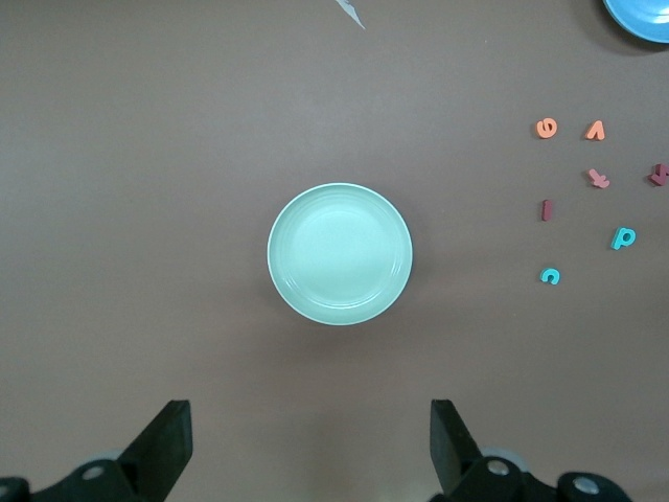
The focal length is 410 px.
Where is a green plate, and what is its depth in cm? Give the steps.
Location: (340, 253)
Endpoints: (268, 254), (411, 254)
Size in pixels = 411 − 268 = 143 px
Real size ≈ 19.5 cm
Depth = focal length × real size ÷ size in pixels = 410 × 19.5 ÷ 143 = 55.9 cm
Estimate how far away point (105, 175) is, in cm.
56.2
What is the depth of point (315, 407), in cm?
61.8
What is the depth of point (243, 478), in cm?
64.2
